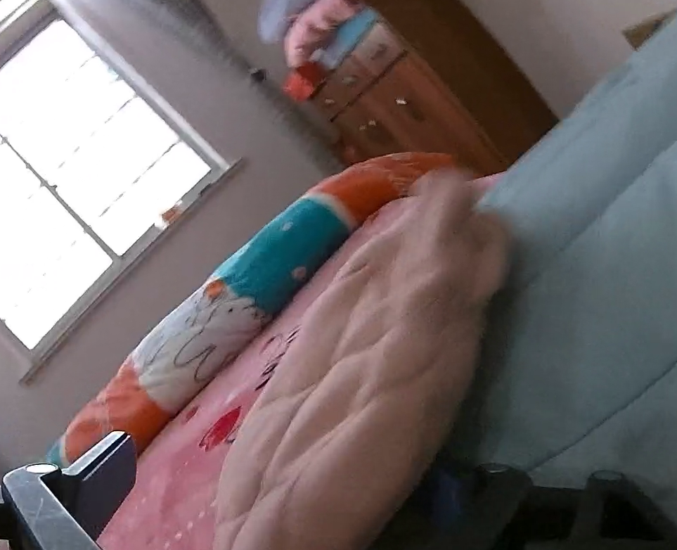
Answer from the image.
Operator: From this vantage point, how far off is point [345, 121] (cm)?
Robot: That's 214.3 cm.
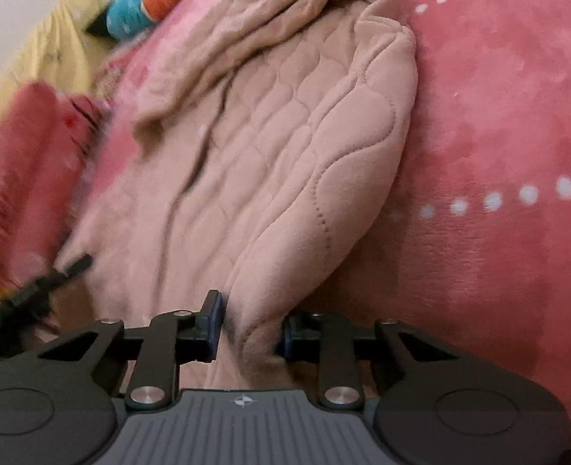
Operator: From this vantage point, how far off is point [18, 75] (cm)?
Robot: That's 92.4 cm.
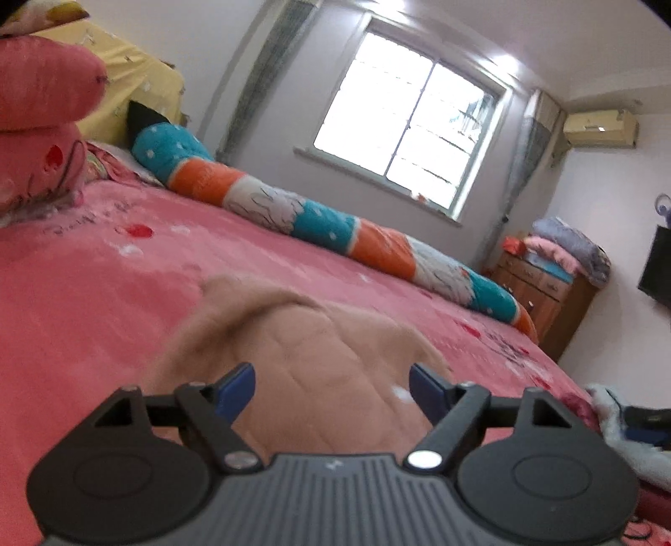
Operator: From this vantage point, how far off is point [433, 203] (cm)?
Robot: That's 236.0 cm.
